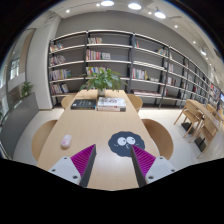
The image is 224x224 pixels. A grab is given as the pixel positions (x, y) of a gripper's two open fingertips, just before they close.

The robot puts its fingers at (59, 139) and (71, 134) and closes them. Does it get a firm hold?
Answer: No

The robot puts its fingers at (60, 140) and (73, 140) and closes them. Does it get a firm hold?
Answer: Yes

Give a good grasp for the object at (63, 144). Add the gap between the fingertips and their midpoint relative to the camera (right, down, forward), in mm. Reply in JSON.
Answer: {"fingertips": [[60, 141], [73, 141]], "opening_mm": 86, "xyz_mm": [-275, 179, 460]}

